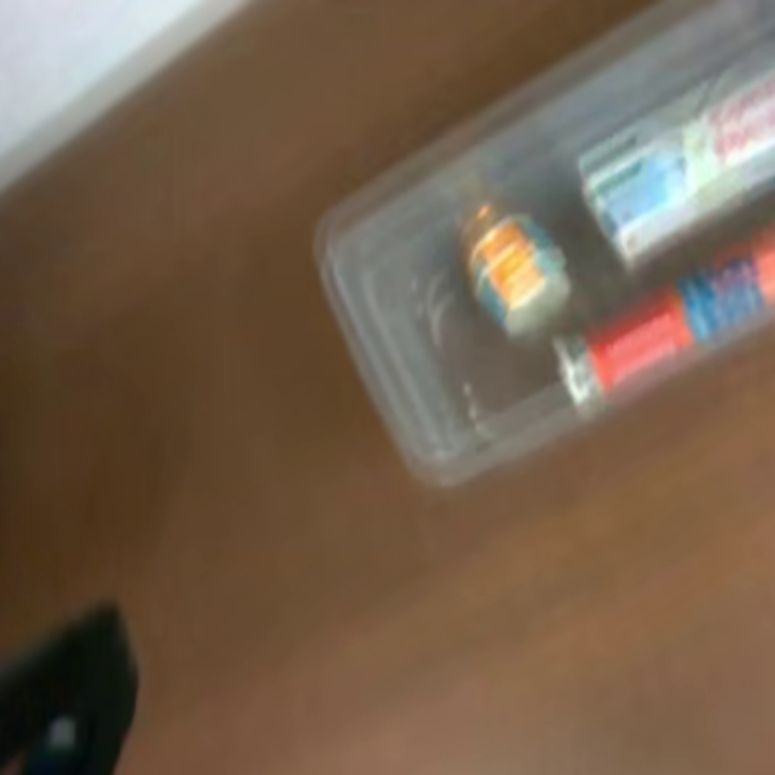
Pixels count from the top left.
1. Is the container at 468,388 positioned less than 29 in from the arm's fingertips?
yes
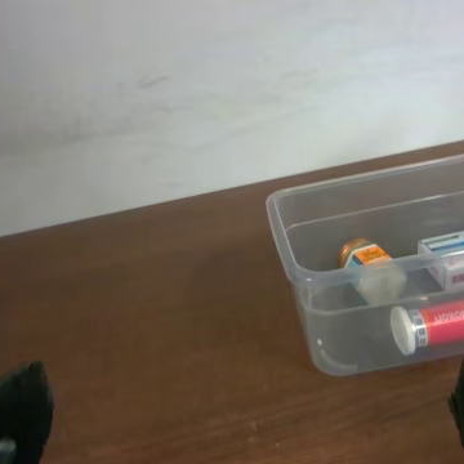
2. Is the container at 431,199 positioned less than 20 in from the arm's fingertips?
yes
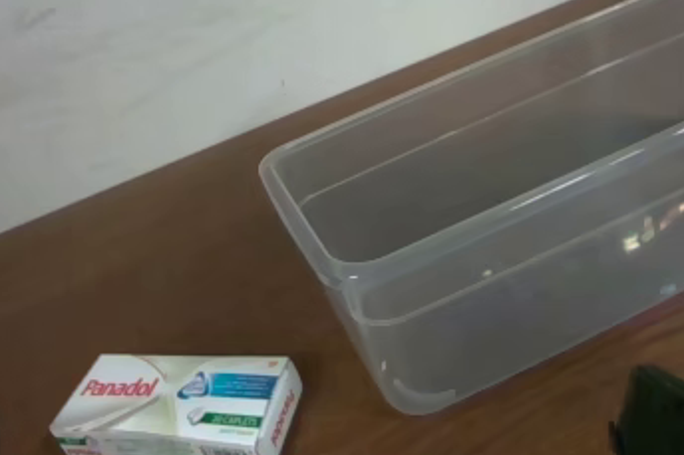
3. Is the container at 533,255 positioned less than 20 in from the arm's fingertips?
yes
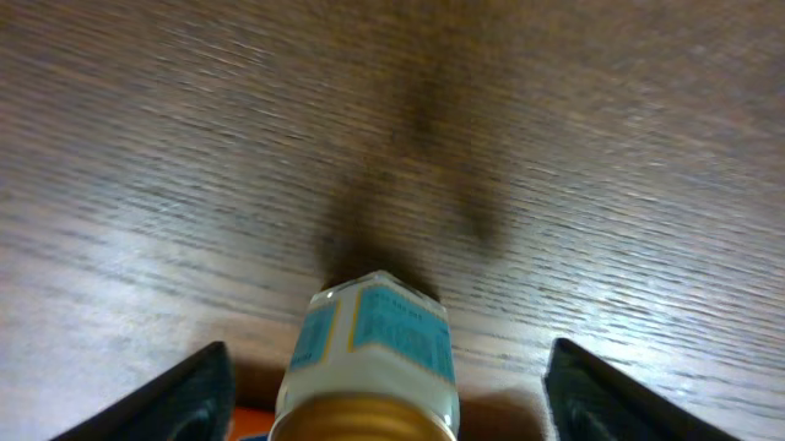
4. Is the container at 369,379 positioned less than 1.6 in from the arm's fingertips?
yes
